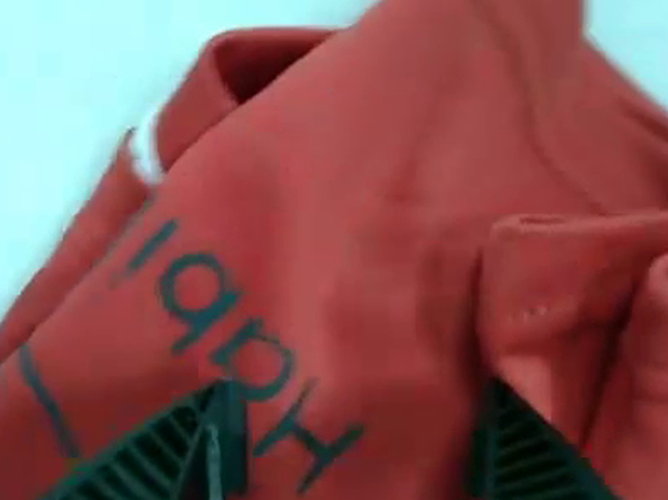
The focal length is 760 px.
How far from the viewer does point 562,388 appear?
0.13 meters

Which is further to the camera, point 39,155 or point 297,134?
point 39,155

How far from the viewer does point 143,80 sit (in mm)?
159

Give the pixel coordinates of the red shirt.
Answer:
(382, 194)

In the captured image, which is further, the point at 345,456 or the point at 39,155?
the point at 39,155

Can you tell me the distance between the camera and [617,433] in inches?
5.11

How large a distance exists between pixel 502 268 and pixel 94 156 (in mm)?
89

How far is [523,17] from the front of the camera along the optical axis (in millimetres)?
123

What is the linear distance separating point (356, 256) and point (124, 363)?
4.1cm

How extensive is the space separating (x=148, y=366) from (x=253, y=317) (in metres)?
0.02

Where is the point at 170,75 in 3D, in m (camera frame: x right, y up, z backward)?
(-0.034, 0.036, -0.158)

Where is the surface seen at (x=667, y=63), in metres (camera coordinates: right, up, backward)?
(0.063, 0.035, -0.153)

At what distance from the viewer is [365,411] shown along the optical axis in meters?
0.13

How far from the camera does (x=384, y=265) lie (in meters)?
0.12

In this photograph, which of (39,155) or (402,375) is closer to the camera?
(402,375)

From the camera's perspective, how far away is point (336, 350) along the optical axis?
122mm

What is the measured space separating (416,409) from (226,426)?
0.105ft

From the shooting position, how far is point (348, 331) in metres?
0.12
